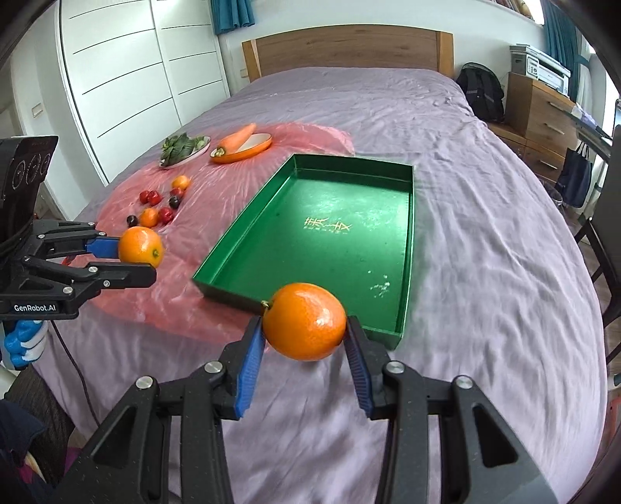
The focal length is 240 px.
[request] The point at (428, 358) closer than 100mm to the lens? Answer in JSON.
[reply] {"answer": false}
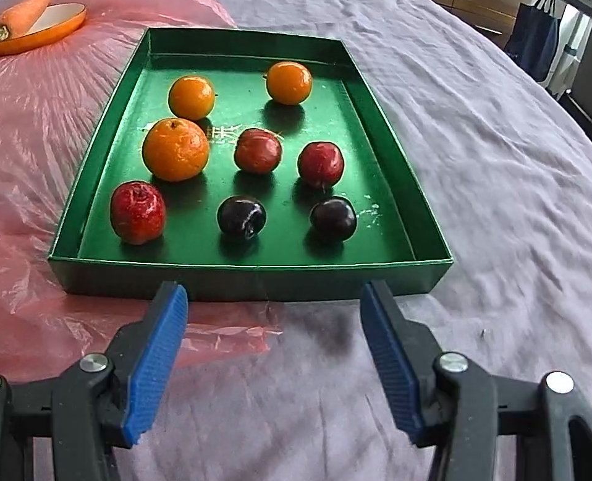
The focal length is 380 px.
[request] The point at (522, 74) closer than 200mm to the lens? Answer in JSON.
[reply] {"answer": false}
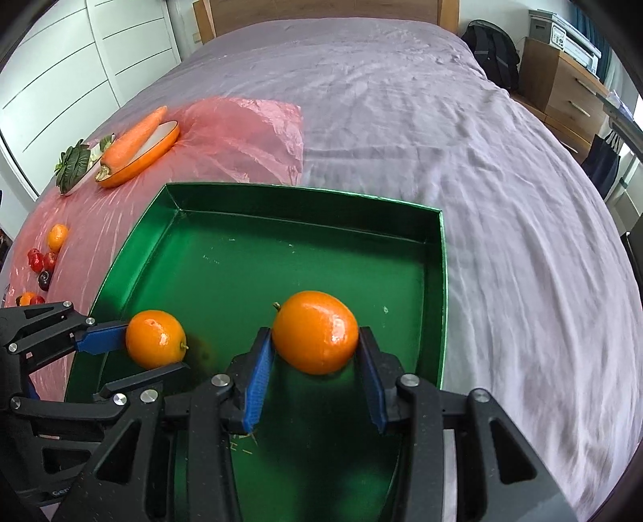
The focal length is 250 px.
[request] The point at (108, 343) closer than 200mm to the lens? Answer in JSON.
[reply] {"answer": true}
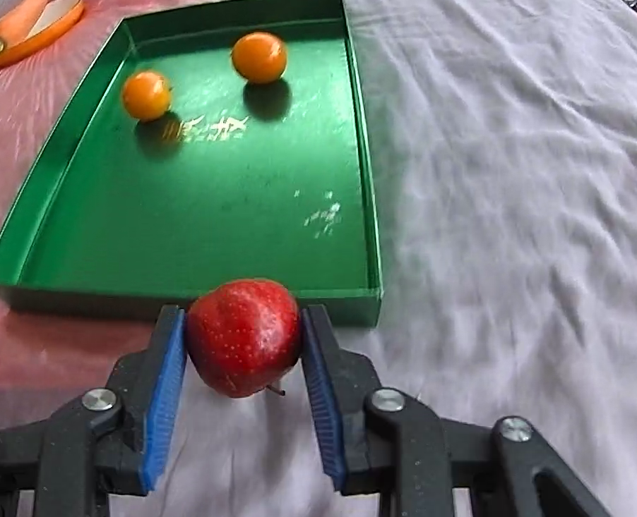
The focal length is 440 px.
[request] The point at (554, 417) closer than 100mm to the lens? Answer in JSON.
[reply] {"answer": false}
